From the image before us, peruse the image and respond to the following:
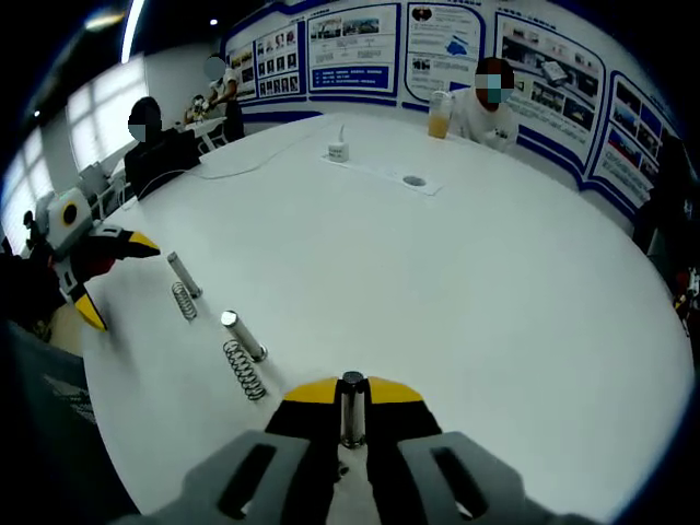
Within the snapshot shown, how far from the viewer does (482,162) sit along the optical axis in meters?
0.519

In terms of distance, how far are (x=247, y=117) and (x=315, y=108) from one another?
5.634 feet

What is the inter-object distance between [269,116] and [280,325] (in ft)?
12.326

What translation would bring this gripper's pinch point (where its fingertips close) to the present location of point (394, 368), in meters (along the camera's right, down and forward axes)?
(0.027, 0.013, 0.039)

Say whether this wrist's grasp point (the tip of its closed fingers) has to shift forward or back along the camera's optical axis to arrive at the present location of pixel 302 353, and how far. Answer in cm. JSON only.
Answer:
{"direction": "forward", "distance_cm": 4.6}

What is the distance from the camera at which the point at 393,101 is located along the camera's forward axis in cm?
174.7

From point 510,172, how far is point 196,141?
86.92 inches

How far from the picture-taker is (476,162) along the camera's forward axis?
1.671ft

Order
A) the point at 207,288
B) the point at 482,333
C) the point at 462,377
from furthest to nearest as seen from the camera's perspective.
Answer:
the point at 207,288
the point at 482,333
the point at 462,377

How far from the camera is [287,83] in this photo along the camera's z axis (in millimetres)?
2205

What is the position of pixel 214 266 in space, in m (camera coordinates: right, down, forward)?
(-0.164, -0.005, 0.238)

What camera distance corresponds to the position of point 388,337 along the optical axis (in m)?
0.183

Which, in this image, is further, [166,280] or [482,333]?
[166,280]

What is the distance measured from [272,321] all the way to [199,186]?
16.27 inches

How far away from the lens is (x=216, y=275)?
227 mm

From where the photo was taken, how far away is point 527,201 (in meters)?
0.378

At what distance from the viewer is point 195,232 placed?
0.937 feet

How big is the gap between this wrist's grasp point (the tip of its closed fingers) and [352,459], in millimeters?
65

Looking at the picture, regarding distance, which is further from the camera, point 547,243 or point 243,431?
point 547,243

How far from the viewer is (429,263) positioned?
0.797 ft

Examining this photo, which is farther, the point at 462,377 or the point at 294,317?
the point at 294,317

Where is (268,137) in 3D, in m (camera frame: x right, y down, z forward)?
(-0.285, -0.446, 0.641)

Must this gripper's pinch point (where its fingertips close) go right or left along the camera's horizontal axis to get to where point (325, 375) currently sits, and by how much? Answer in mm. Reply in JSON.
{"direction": "left", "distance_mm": 25}

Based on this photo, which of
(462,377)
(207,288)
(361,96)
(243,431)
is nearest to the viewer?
(243,431)

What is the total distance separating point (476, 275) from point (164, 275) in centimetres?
38.4

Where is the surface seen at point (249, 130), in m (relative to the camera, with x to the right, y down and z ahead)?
(-1.853, -2.500, 3.262)

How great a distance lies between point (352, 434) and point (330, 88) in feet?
9.371
